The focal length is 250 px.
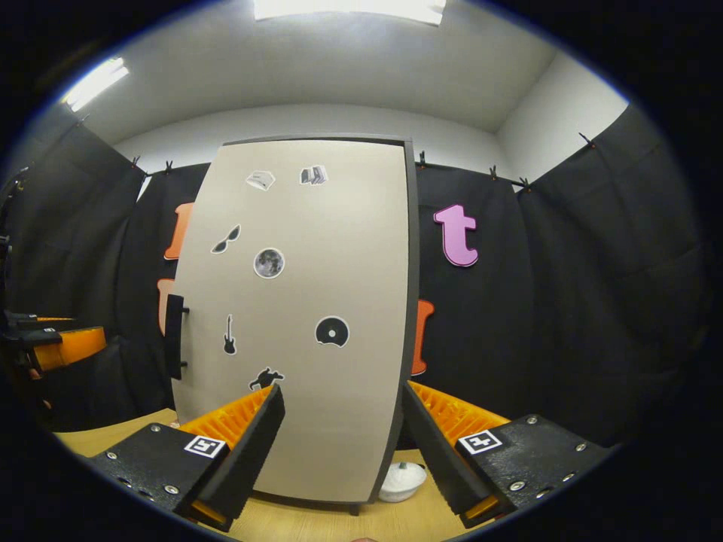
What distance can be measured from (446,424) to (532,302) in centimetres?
113.4

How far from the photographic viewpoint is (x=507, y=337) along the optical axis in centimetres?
85.6

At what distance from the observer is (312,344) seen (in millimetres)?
280

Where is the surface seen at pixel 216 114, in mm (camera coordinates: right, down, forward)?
(-1320, -1732, 1503)

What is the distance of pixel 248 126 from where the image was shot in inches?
57.58

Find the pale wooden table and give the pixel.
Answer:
(322, 523)

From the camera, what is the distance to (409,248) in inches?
12.71

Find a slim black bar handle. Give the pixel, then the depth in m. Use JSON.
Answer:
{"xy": [175, 336], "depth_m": 0.250}

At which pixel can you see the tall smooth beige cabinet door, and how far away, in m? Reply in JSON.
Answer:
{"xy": [307, 301], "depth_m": 0.294}

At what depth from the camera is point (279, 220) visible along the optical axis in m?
0.320

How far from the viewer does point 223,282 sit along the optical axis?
29.2cm

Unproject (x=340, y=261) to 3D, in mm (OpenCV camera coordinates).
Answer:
(-27, -14, 310)

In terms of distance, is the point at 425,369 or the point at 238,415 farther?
the point at 425,369

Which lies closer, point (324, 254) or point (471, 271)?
point (324, 254)

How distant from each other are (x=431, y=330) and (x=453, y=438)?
32.20 inches

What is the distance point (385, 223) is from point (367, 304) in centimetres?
12.9

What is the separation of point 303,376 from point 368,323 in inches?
4.45

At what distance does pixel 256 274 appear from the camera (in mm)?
298

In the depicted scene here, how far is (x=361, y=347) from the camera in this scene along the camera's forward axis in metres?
0.283

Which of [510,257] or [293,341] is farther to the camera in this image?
[510,257]
